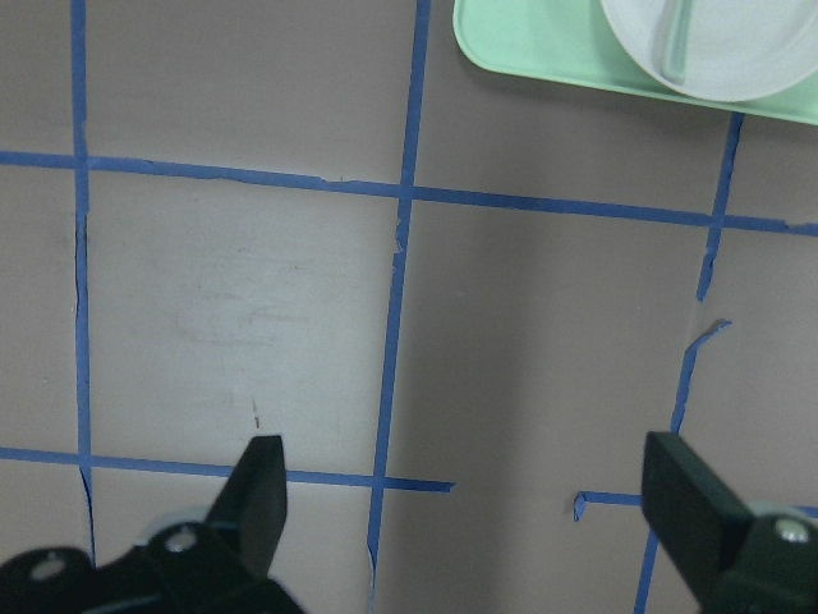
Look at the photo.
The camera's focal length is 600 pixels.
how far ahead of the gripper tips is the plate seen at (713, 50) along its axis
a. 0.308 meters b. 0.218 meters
a
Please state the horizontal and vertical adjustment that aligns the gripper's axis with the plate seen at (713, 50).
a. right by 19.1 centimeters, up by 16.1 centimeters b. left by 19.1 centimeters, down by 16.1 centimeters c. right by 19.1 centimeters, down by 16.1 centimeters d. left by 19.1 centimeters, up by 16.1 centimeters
a
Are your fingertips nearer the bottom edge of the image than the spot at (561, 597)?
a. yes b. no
b
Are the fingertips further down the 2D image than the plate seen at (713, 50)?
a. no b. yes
b
